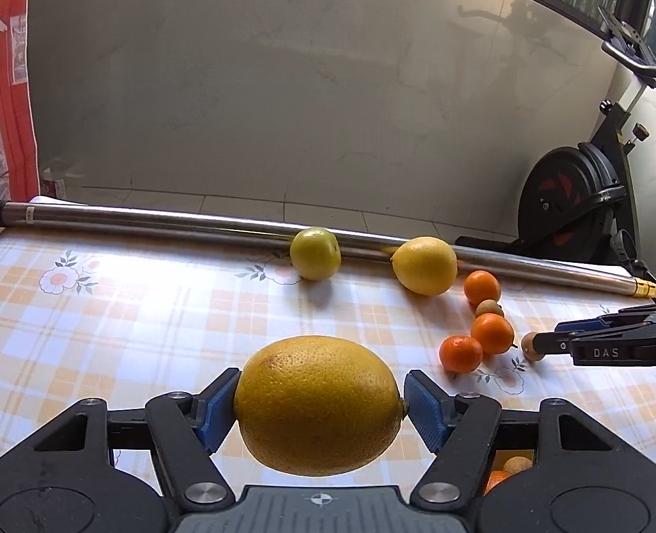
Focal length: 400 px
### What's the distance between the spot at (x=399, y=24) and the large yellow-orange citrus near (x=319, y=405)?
1301 millimeters

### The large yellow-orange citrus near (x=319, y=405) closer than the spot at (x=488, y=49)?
Yes

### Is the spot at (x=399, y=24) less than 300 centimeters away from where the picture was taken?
Yes

